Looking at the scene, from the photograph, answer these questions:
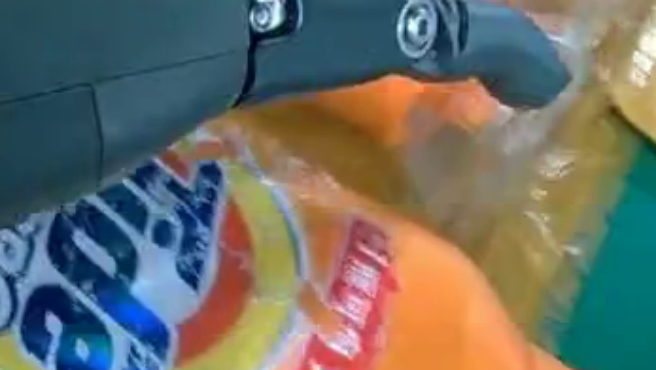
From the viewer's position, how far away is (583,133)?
30.7 centimetres

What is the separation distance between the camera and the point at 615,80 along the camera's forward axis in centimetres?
32.0

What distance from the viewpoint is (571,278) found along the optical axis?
0.278m

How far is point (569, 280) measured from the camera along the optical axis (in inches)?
10.93

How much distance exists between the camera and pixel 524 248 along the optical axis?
0.276 metres
